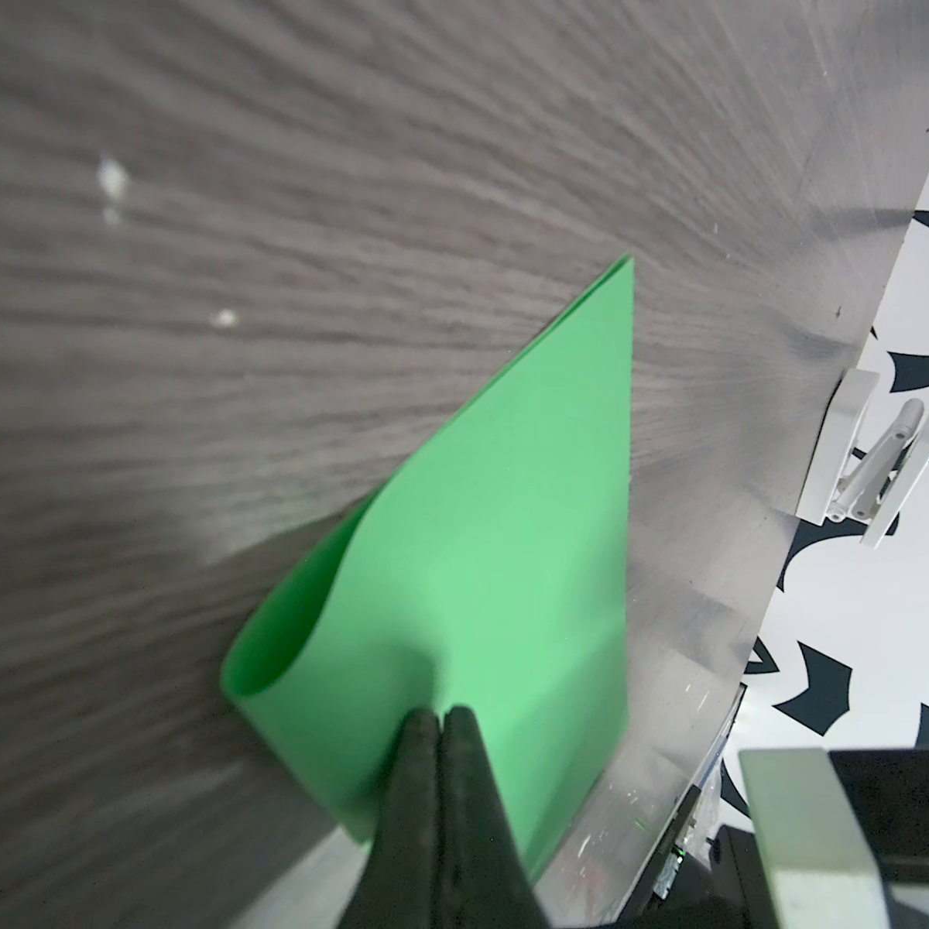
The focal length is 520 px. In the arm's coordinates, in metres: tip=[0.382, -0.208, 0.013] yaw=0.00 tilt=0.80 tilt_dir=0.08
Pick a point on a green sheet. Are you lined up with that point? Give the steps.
Green sheet: pixel (454, 598)
Going straight down, the gripper lands at: (414, 732)
Error right in the image ~ 0.009 m
Error up in the image ~ 0.025 m
Image right, in the arm's axes = (cos(yaw), sin(yaw)) = (cos(0.00), sin(0.00)) = (1.000, 0.000)
Image up, in the arm's axes = (-sin(yaw), cos(yaw)) = (0.000, 1.000)
Move = error right * image right + error up * image up = 0.009 * (1.000, 0.000) + 0.025 * (0.000, 1.000) = (0.009, 0.025) m
New position = tip + move = (0.382, -0.208) + (0.009, 0.025) = (0.391, -0.183) m
Length of the move = sqrt(0.009**2 + 0.025**2) = 0.027 m
Lined up (within 0.02 m)? 0.027 >= 0.02, so no
